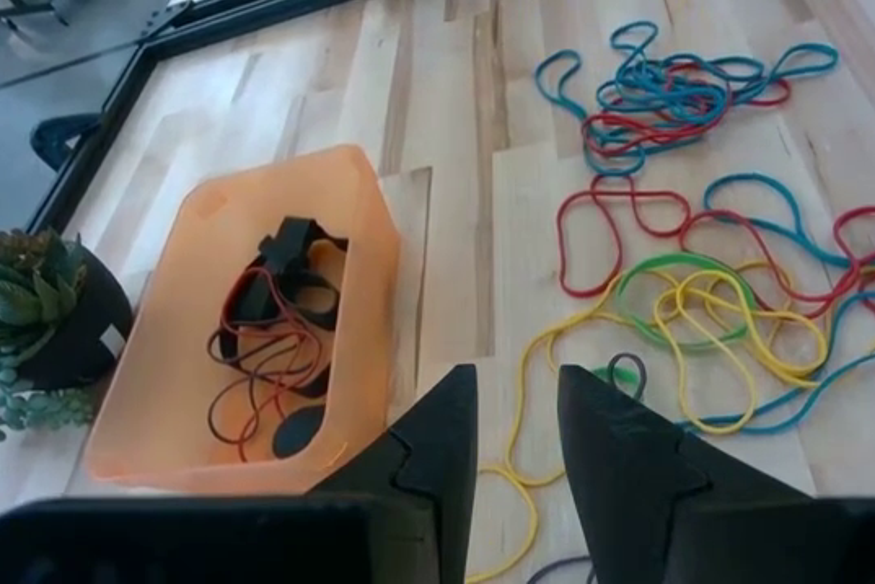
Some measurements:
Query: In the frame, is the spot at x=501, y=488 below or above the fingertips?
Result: In the frame, the spot at x=501, y=488 is below the fingertips.
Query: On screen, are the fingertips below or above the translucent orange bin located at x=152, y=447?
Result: The fingertips appear above the translucent orange bin located at x=152, y=447 in the picture.
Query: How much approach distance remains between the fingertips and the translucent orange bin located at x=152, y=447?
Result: 12.9 centimeters from the fingertips.
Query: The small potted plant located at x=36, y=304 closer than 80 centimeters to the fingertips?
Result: Yes.
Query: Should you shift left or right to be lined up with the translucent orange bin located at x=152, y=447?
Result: My answer: left.
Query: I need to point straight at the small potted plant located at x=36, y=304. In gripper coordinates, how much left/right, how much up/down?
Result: Shift 25.6 centimeters left and 5.0 centimeters down.
